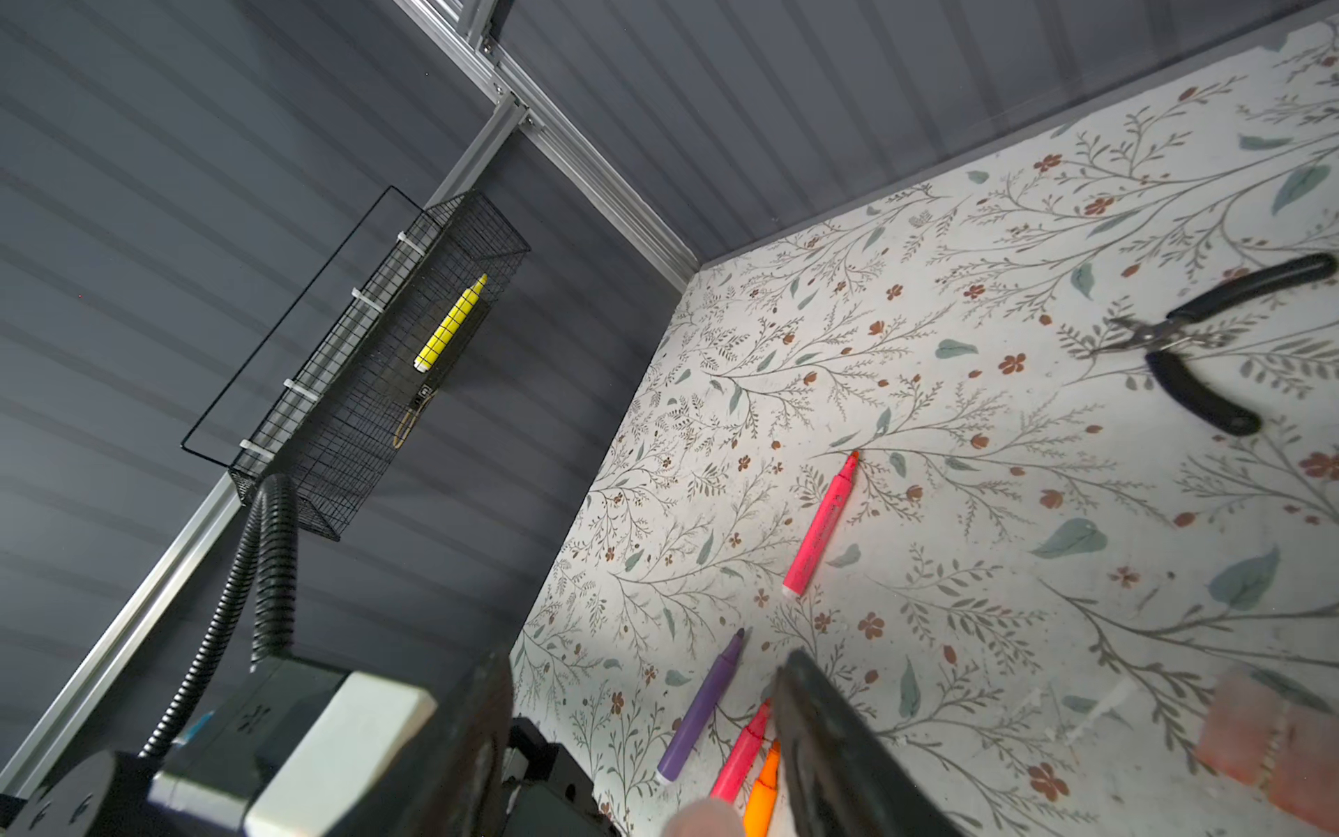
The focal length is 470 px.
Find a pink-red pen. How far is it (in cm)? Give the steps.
Position in the image: (834, 501)
Edges: (789, 595), (858, 451)
Size in pixels = sqrt((858 - 789)**2 + (595 - 451)**2) = 160 px
Actual size ~ 12.2 cm
Distance = focal length * actual size / size in pixels = 470 * 12.2 / 160 = 35.8 cm
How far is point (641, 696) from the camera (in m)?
0.430
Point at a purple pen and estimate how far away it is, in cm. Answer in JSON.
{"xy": [718, 678], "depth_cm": 36.8}
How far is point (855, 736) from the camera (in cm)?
6.9
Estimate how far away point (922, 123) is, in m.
0.504
